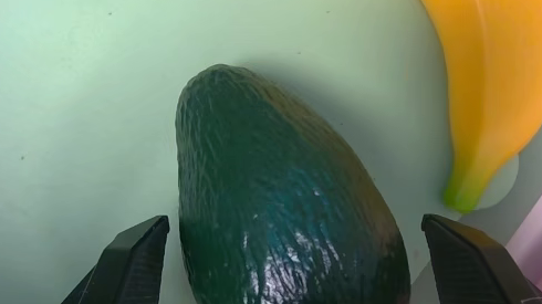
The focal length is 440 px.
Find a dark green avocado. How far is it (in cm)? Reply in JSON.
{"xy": [294, 257], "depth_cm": 9.8}
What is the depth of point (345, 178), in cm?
10.6
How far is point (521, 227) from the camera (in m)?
0.16
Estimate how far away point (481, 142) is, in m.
0.15
